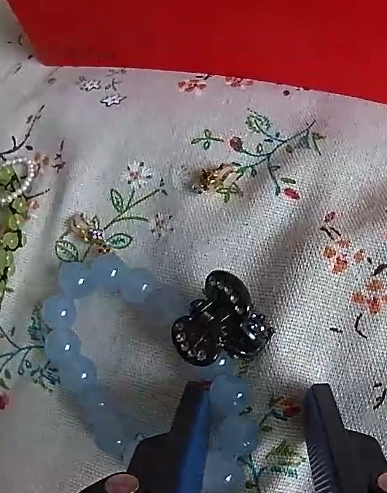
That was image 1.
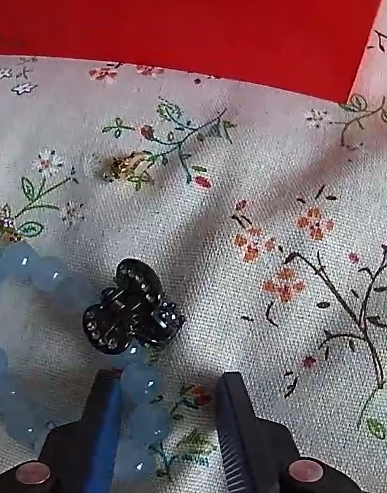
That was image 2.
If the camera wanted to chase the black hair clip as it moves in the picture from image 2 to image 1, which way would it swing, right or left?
Right

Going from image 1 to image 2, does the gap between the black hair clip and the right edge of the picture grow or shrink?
Grow

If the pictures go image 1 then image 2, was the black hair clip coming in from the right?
Yes

